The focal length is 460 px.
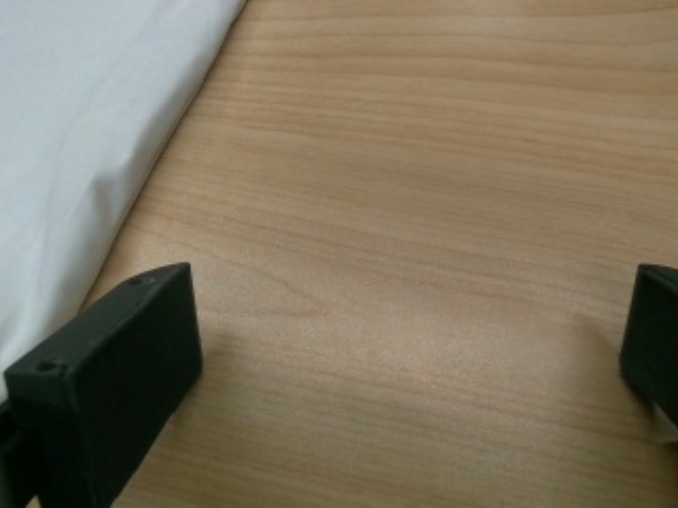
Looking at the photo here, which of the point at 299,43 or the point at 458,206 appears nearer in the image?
the point at 458,206

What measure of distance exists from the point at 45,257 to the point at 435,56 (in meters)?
0.124

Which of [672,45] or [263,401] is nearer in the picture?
[263,401]

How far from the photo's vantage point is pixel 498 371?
0.319 feet

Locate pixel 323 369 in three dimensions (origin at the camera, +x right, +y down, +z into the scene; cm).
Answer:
(-0.3, 2.5, 10.0)

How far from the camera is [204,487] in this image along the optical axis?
0.091 metres

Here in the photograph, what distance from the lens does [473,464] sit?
0.292 ft

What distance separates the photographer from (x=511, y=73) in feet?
0.458

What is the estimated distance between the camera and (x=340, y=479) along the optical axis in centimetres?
9.0

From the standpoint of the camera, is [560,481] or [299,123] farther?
[299,123]

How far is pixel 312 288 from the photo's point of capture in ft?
0.359

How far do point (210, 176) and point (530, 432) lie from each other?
0.100m

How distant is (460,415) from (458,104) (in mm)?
89

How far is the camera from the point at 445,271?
109 millimetres

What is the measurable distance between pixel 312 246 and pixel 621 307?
0.074 m

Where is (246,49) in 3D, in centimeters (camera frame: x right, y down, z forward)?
(-3.0, -6.6, 15.1)

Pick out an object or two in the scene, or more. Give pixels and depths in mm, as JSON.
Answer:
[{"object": "T-shirt", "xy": [20, 159], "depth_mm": 133}]

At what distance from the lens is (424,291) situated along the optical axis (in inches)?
4.22
